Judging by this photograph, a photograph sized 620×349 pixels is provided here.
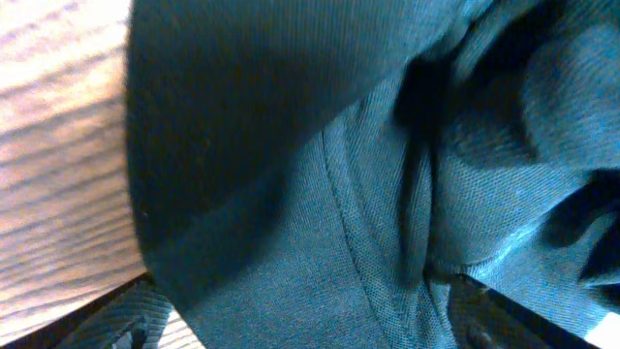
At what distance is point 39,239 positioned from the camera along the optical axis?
0.289 ft

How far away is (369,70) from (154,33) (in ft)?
0.176

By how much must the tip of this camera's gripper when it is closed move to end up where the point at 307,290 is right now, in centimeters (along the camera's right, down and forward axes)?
(0.0, 0.5, 1.0)

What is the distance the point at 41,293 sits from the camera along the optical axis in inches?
3.67

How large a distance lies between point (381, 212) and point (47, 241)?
0.322 ft

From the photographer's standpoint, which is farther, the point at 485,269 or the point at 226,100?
the point at 485,269

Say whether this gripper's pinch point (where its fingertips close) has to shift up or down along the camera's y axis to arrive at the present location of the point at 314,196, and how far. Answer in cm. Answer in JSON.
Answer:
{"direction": "up", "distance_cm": 2.8}

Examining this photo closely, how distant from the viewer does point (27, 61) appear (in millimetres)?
74

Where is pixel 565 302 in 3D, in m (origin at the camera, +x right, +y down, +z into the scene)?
(0.099, 0.050, 0.122)

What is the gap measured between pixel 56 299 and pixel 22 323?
1.3cm

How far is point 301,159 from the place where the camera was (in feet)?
0.294

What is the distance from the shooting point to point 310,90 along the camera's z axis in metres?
0.081

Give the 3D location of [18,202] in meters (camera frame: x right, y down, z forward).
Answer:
(-0.079, 0.007, 0.084)

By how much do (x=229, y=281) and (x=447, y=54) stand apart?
0.091m

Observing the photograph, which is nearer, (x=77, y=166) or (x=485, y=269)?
(x=77, y=166)

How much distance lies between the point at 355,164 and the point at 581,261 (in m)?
0.100

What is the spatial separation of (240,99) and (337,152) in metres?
0.030

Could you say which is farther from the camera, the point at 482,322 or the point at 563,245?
the point at 563,245

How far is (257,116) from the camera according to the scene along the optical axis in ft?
0.271

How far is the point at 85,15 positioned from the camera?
7.4 cm

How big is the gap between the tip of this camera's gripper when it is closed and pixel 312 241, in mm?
13

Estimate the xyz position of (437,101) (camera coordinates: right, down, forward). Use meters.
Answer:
(0.035, -0.020, 0.086)

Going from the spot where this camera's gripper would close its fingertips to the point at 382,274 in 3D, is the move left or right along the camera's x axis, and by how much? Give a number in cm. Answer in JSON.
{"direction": "right", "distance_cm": 2.5}

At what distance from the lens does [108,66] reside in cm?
7.8

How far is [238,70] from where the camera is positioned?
0.079m
